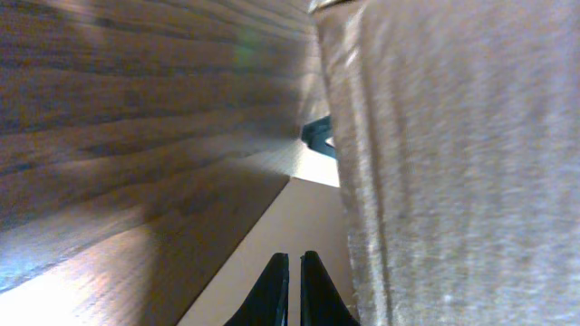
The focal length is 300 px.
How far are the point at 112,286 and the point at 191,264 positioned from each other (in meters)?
0.049

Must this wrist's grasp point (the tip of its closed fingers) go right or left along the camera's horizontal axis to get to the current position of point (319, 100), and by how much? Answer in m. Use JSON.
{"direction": "right", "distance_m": 0.033}

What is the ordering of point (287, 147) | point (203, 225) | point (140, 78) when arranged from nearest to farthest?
point (140, 78) < point (203, 225) < point (287, 147)

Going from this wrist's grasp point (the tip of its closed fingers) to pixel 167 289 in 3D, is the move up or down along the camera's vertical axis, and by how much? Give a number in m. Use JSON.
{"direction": "down", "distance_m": 0.022}

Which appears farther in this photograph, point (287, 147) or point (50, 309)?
point (287, 147)

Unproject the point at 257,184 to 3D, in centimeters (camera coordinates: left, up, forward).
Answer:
(2.4, -1.5, 20.7)

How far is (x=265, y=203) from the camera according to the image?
0.765ft

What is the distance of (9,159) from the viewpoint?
0.062 metres

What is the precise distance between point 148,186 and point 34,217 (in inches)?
1.43

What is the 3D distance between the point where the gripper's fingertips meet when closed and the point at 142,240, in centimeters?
5.5

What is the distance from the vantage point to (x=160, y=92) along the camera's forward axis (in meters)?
0.099

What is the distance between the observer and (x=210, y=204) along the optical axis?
14.9cm

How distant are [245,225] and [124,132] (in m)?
0.126

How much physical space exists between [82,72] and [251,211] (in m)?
0.148

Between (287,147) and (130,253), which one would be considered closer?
(130,253)

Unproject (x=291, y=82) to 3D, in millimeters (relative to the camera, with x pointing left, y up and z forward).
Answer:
(0, 63, 229)

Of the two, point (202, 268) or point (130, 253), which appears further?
point (202, 268)

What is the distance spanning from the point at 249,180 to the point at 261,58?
0.076 metres

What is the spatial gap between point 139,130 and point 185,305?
0.097m

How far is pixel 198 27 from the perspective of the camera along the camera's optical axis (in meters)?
0.110

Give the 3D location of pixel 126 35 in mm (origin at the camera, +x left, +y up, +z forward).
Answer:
(46, 36, 82)

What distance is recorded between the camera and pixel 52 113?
0.068 metres

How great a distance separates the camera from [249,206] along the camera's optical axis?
7.92 inches

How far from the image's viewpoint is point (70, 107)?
7.1 cm

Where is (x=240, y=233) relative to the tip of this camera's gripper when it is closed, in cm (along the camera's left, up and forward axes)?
(3.3, -1.3, 10.2)

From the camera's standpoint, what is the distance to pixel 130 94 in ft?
0.288

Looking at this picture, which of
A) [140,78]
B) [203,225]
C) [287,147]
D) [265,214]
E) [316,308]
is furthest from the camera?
[287,147]
